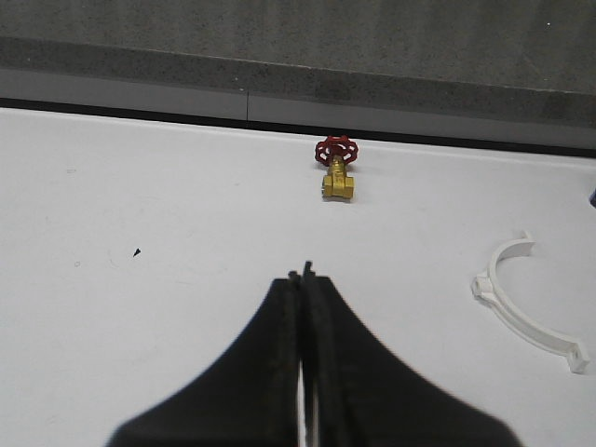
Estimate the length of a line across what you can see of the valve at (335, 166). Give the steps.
True size ≈ 7.1 cm
Edge pixels: (334, 195), (337, 136)
Apparent size = √((337 − 334)² + (195 − 136)²) = 59 px
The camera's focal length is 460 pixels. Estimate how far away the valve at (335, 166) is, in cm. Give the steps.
Distance from the camera = focal length × true size ÷ apparent size = 460 × 7.1 ÷ 59 = 55.4 cm
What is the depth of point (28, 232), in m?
0.441
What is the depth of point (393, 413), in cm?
6.3
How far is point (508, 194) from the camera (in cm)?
56.2
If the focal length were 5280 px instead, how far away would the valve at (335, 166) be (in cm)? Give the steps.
Distance from the camera = focal length × true size ÷ apparent size = 5280 × 7.1 ÷ 59 = 635.4 cm
